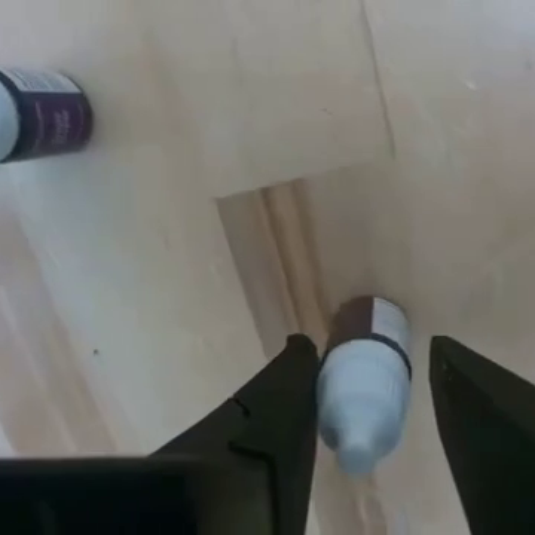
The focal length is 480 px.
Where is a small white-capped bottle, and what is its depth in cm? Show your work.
Pixel: (364, 370)
Edges: (318, 384), (409, 384)
Size in pixels = 409 - 318 = 91 px
Actual size ≈ 1.6 cm
Depth = focal length * actual size / size in pixels = 480 * 1.6 / 91 = 8.4 cm
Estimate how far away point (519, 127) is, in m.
0.101
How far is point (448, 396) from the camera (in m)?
0.092
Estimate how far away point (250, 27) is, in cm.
10.2
